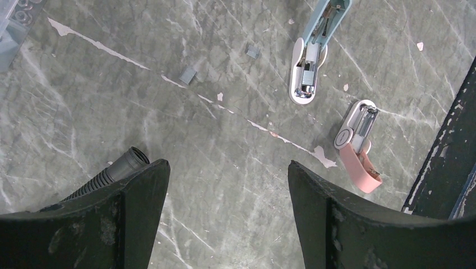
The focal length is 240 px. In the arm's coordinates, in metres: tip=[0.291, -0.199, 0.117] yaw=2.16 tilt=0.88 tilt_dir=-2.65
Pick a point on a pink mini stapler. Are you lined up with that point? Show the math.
Pink mini stapler: at (352, 144)
Going straight down, the gripper lands at: (219, 151)
Error right in the image ≈ 0.139 m
Error up in the image ≈ 0.010 m
Image right, in the arm's axes = (cos(yaw), sin(yaw)) = (cos(2.16), sin(2.16)) = (-0.556, 0.831)
Image up, in the arm's axes = (-sin(yaw), cos(yaw)) = (-0.831, -0.556)
Move = error right × image right + error up × image up = 0.139 × (-0.556, 0.831) + 0.010 × (-0.831, -0.556) = (-0.086, 0.110) m
Goal = tip + move = (0.291, -0.199) + (-0.086, 0.110) = (0.205, -0.089) m
Length of the move = √((-0.086)² + 0.110²) = 0.140 m
Lined up (within 0.02 m)? 0.140 ≥ 0.02, so no
